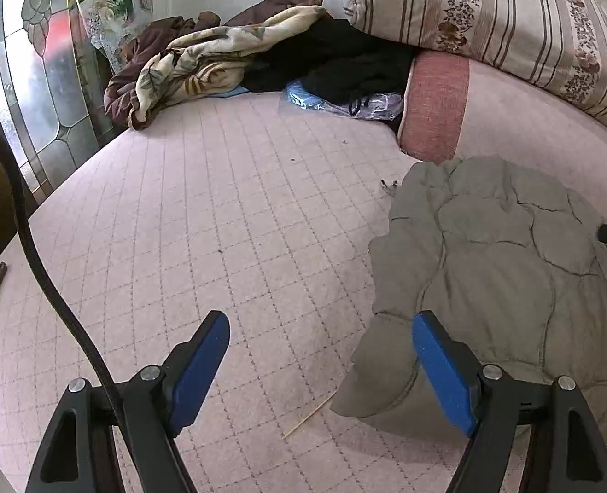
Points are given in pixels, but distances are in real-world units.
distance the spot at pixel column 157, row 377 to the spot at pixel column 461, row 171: 33.1 cm
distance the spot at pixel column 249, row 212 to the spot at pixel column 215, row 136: 20.4 cm
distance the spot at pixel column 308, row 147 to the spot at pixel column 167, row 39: 56.7 cm
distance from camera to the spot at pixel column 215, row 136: 44.5 cm
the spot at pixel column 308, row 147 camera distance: 42.9 cm
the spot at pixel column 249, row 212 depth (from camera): 33.4 cm
